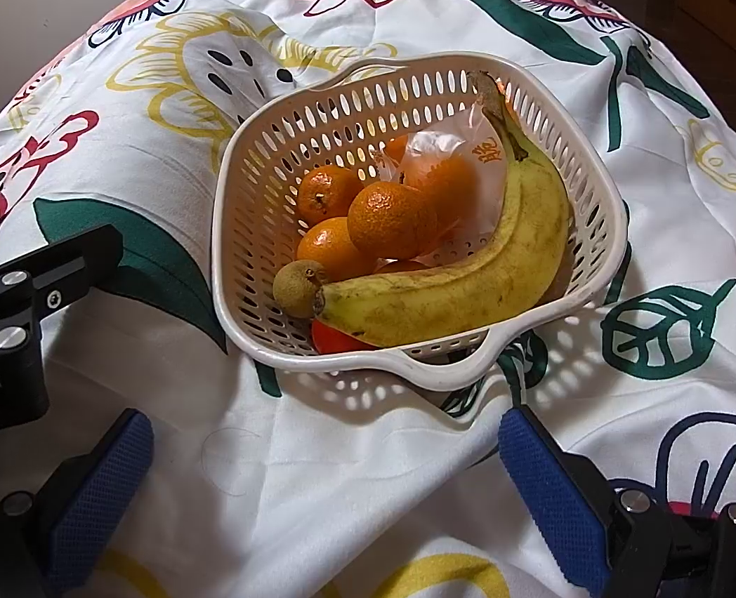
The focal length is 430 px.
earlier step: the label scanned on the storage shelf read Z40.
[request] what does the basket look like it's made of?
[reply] it looks like it's made of molded plastic.
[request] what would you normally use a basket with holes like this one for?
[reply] it's normally used for holding, rinsing or draining things like fruit and veg.
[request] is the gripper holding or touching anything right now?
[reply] it isn't gripping anything
[request] Estimate how far from the lens the yellow banana at (477, 274) is. Report lengths in cm. No need to be exact.
[reply] 16 centimetres
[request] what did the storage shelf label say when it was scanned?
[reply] it said Z40
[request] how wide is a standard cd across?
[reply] a standard cd is 12 centimeters across.
[request] How much distance separates the camera from the surface at (583, 327) in cm? No need to be exact.
[reply] 16 centimetres
